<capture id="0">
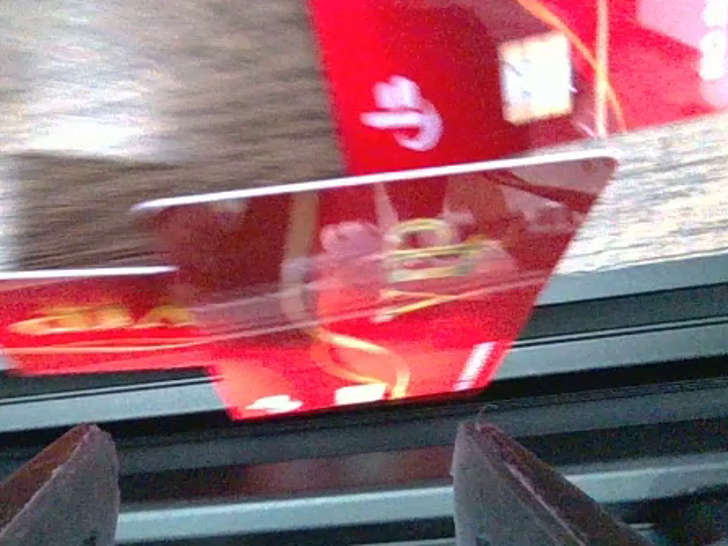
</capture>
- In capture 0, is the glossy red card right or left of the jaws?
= right
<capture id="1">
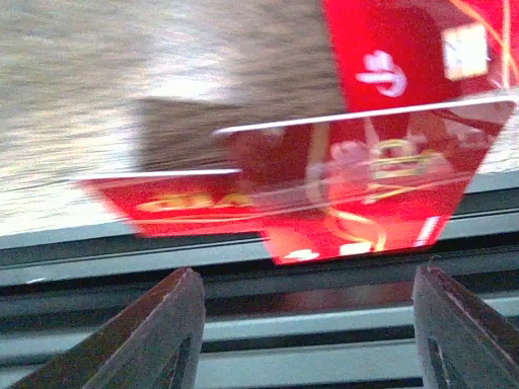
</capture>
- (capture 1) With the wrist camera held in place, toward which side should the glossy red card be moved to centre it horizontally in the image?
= left
